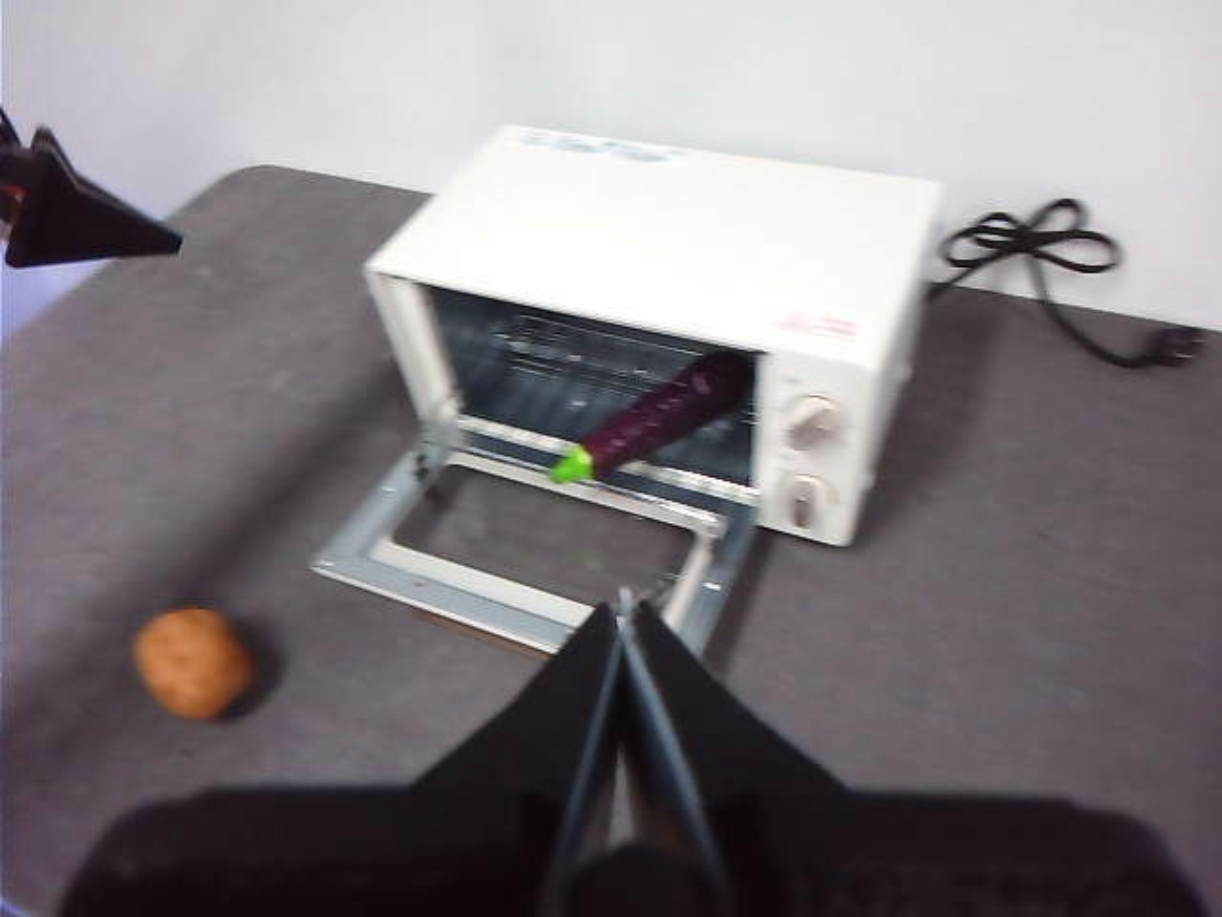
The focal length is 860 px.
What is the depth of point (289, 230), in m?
1.007
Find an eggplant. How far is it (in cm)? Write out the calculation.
Location: (711, 386)
Opposite edges: (571, 480), (749, 361)
Apparent size = √((749 − 571)² + (480 − 361)²) = 214 px
True size ≈ 15.4 cm
Depth = focal length × true size / apparent size = 860 × 15.4 / 214 = 61.9 cm
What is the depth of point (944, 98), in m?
0.731
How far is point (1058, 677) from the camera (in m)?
0.574
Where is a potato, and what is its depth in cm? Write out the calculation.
Location: (193, 663)
Opposite edges: (161, 615), (222, 708)
Apparent size = √((222 − 161)² + (708 − 615)²) = 111 px
True size ≈ 7.8 cm
Depth = focal length × true size / apparent size = 860 × 7.8 / 111 = 60.4 cm
